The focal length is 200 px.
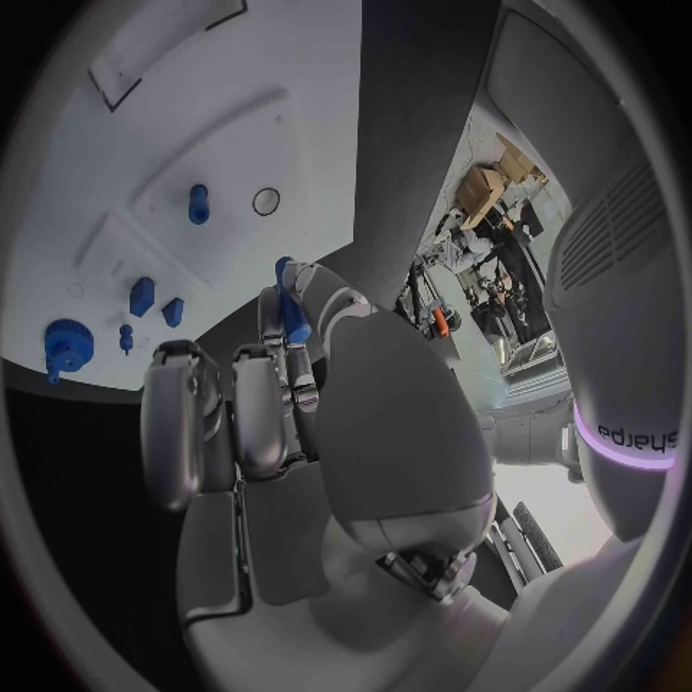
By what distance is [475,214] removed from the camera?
1603mm

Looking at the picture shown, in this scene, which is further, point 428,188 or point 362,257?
point 362,257

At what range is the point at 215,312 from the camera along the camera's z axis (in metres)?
0.198

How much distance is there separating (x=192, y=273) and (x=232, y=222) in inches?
2.17

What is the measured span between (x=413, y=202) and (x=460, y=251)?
264.8 cm

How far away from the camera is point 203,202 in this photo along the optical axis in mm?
85

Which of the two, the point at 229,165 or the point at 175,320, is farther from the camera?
the point at 175,320

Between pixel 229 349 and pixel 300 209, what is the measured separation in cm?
22.8

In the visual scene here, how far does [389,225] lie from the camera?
0.253 metres

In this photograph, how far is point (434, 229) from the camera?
6.948 ft

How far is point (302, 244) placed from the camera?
0.191 meters

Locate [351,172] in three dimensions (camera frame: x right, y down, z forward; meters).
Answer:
(0.009, -0.125, 0.148)

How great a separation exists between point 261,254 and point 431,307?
5.022ft

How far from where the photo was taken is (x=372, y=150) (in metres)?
0.141

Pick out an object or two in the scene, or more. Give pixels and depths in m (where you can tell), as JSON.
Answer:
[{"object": "board", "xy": [216, 101]}, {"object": "blue peg", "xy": [198, 202], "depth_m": 0.083}]

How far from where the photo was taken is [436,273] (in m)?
2.911

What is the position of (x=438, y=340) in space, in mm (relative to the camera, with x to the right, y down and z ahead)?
(814, -29, 1493)

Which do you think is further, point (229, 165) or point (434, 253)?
point (434, 253)
